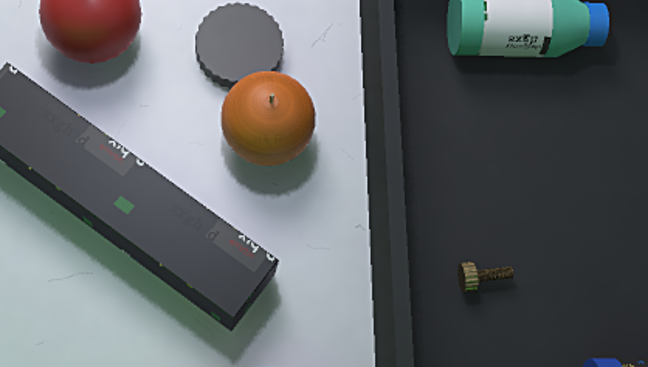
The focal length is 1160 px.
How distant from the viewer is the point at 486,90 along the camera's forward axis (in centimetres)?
79.0

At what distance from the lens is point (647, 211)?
30.49 inches

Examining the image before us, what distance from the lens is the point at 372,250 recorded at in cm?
73.7

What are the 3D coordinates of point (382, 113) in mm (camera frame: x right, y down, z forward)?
(36, -43, 704)

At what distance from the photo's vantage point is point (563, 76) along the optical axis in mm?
801

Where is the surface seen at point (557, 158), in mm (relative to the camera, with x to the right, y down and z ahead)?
(158, -17, 780)

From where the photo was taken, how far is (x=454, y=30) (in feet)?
2.551

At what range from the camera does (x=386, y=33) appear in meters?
0.716

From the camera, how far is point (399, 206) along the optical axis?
68.0cm

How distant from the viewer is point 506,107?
2.585 feet

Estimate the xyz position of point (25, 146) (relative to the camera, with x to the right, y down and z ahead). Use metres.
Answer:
(-0.180, -0.023, 0.707)

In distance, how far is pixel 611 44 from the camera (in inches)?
32.01
